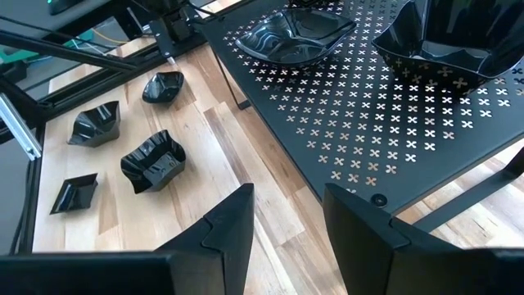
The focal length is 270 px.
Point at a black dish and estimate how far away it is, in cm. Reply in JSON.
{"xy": [153, 164], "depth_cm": 41.9}
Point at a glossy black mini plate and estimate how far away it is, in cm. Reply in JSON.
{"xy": [77, 191], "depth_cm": 42.4}
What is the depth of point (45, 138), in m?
0.55
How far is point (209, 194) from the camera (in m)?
0.38
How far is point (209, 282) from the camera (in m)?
0.05
